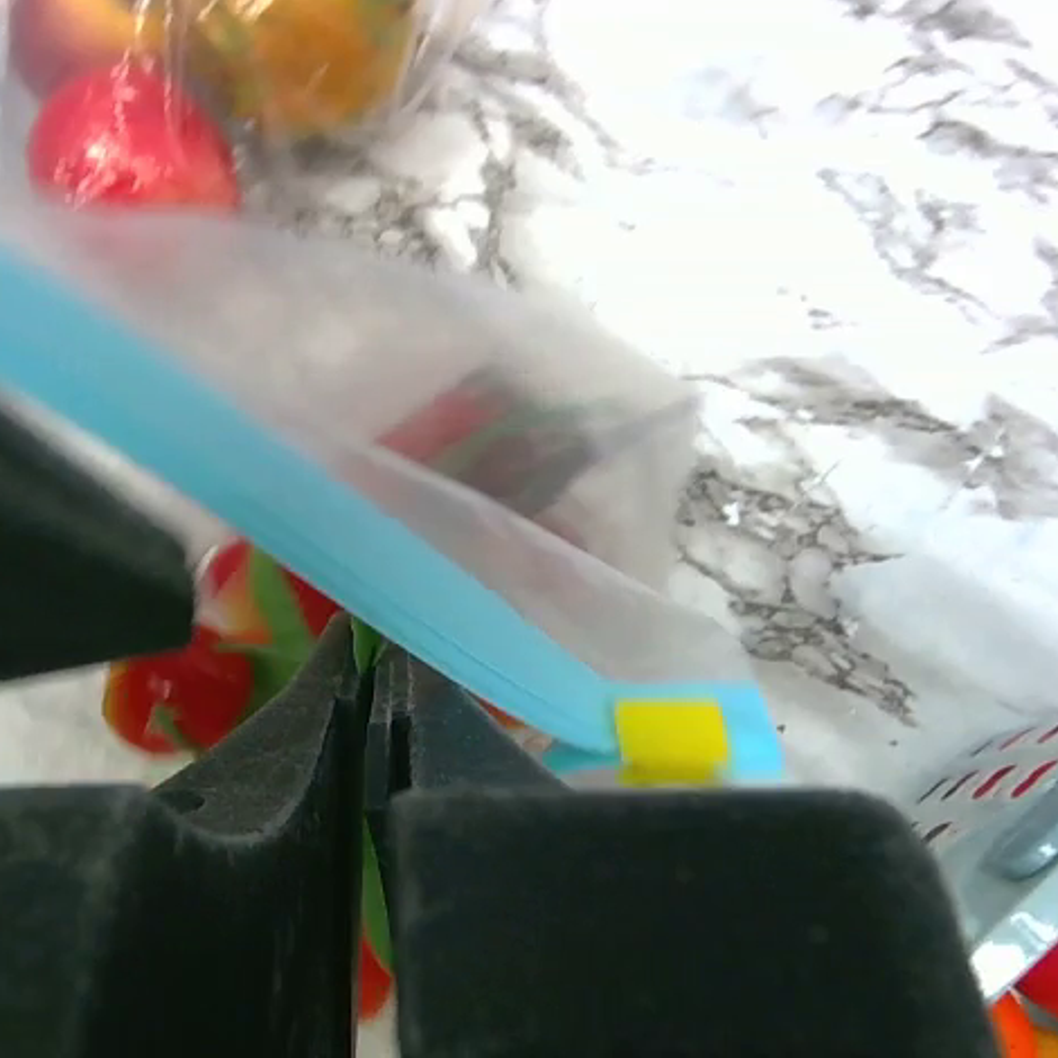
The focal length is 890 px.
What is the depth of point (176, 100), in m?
0.324
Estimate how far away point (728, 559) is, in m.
0.318
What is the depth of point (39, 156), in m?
0.328
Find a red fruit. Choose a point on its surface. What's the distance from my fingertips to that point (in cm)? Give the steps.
Where the fingertips would meet: pixel (379, 630), depth ~ 14.9 cm
Red fruit: pixel (118, 136), depth ~ 32.0 cm
Forward = object depth - fingertip depth = 32.0 - 14.9 = 17.1 cm
Right of the fingertips ~ -10.3 cm
Down from the fingertips ~ -15.8 cm
Total distance = sqrt(forward**2 + right**2 + down**2) = sqrt(17.1**2 + (-10.3)**2 + (-15.8)**2) = 25.5 cm
